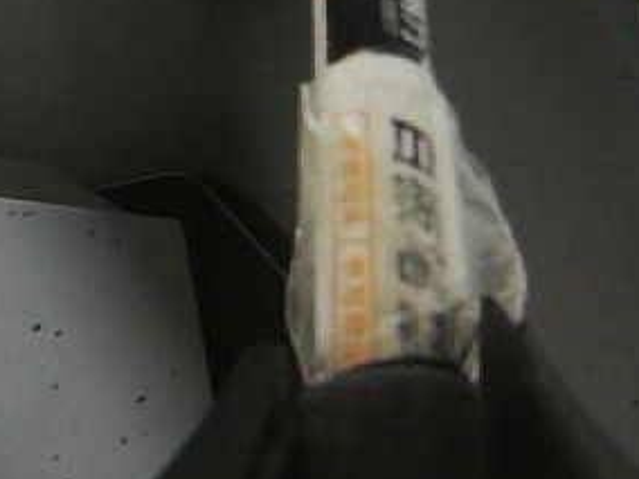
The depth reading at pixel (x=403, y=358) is eleven centimetres.
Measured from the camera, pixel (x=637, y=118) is one hundred twelve centimetres away.
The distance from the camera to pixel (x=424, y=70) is thirteen centimetres.
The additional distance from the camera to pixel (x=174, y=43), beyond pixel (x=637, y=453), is eighteen centimetres.
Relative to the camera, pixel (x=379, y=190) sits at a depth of twelve centimetres.
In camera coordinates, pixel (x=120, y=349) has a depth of eighty centimetres.
